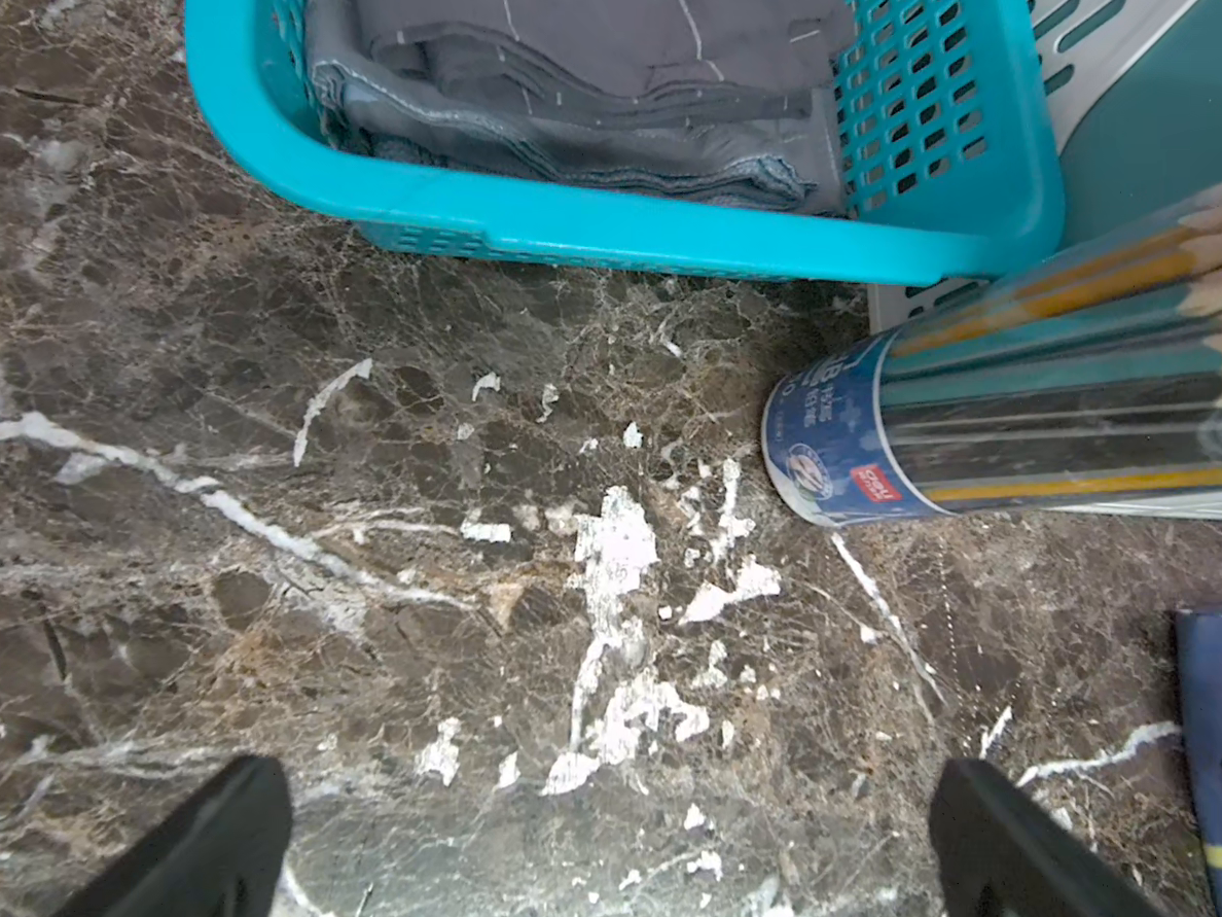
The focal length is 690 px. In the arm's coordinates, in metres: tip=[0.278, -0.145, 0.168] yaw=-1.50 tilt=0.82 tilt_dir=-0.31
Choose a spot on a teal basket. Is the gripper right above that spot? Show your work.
Teal basket: pixel (949, 143)
Going straight down, the gripper lands at: (439, 688)
Offset right in the image ≈ 0.157 m
Offset up in the image ≈ 0.176 m
Image right, in the arm's axes = (cos(yaw), sin(yaw)) = (cos(-1.50), sin(-1.50)) = (0.071, -0.997)
Image up, in the arm's axes = (-sin(yaw), cos(yaw)) = (0.997, 0.071)
Move = offset right × image right + offset up × image up = 0.157 × (0.071, -0.997) + 0.176 × (0.997, 0.071) = (0.187, -0.144) m
New position = tip + move = (0.278, -0.145) + (0.187, -0.144) = (0.465, -0.289) m
Distance to move = √(0.187² + (-0.144)²) = 0.236 m
Lined up (within 0.02 m)? 0.236 ≥ 0.02, so no
